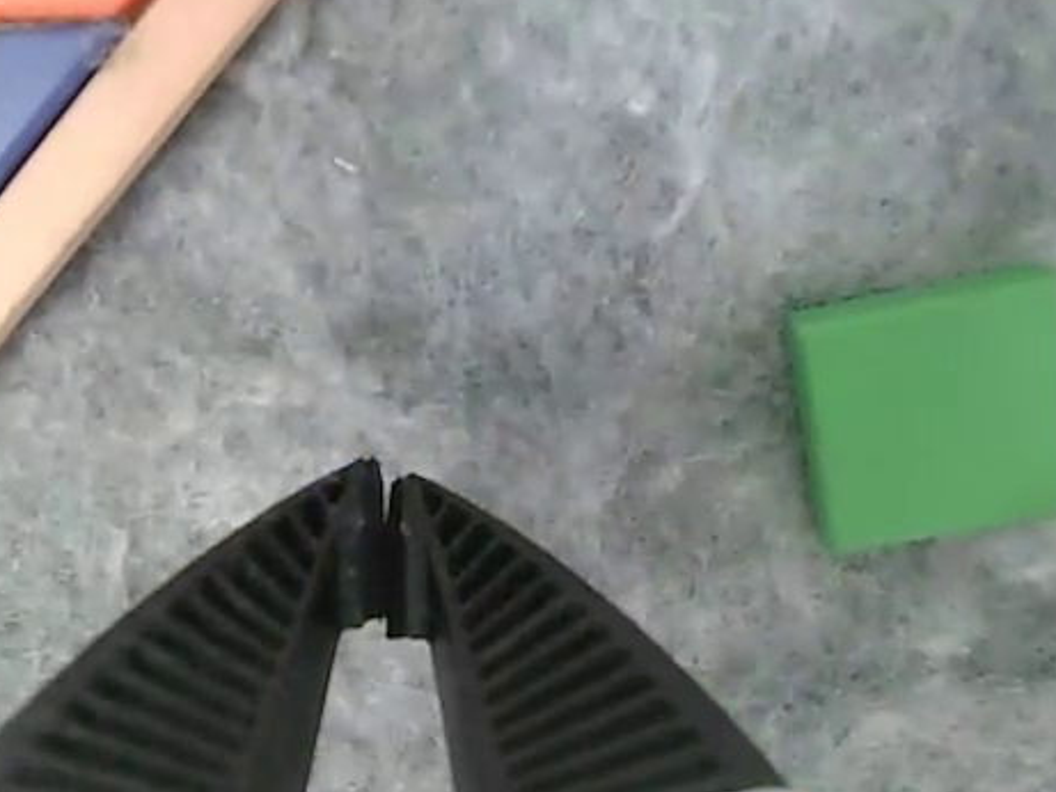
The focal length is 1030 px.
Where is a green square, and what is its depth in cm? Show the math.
Location: (938, 406)
Edges: (921, 287), (962, 531)
Size in the image = √((962 - 921)² + (531 - 287)²) = 247 px
Physical size ≈ 3.6 cm
Depth = focal length · physical size / size in the image = 1030 · 3.6 / 247 = 15.0 cm
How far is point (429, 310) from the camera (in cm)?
14.5
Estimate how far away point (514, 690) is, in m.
0.093
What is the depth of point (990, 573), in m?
0.160
